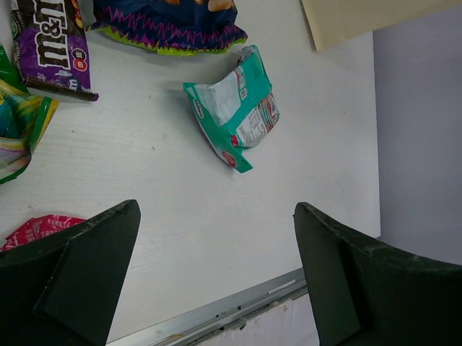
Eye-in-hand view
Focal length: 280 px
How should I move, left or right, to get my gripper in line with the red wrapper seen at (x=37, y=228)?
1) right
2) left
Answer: 2
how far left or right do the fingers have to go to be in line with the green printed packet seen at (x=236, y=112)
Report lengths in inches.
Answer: Right by 0.7 in.
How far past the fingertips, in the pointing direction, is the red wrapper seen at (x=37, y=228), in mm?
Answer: 22 mm.
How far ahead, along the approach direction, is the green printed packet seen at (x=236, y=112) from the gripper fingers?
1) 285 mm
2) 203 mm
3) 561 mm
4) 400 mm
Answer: 2
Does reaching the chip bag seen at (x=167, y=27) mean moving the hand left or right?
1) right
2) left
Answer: 2
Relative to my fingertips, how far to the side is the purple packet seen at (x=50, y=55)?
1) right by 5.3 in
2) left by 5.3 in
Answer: 2
